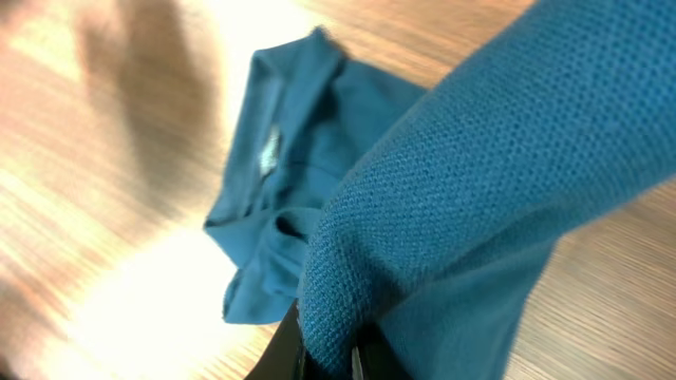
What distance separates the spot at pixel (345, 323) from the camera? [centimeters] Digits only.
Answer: 7.2
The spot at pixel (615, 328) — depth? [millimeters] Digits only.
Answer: 245
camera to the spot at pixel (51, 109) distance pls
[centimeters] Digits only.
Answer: 37.6
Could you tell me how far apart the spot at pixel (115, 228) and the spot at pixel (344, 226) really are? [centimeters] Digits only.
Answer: 36.3
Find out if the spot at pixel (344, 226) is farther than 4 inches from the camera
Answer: No.
